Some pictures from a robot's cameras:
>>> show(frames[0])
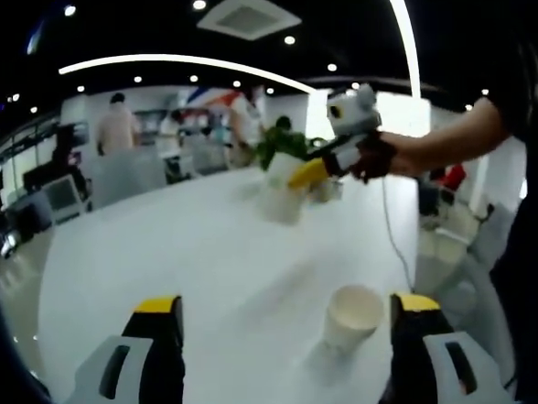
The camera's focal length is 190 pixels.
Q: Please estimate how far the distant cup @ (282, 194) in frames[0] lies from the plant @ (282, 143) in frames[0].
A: 56.5 cm.
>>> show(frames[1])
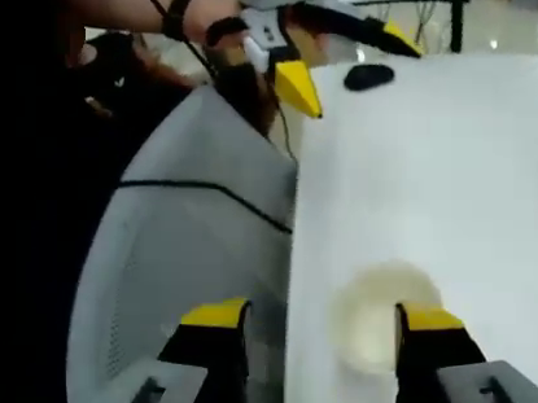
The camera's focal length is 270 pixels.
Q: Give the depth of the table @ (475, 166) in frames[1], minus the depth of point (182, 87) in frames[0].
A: -397.7 cm.
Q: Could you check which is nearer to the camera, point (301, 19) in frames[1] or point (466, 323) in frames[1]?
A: Point (466, 323) in frames[1].
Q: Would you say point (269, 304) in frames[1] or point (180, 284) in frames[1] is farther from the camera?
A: Point (269, 304) in frames[1].
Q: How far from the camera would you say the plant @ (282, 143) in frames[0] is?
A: 75.6 cm.
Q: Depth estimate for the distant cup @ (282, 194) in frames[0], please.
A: 23.8 cm.
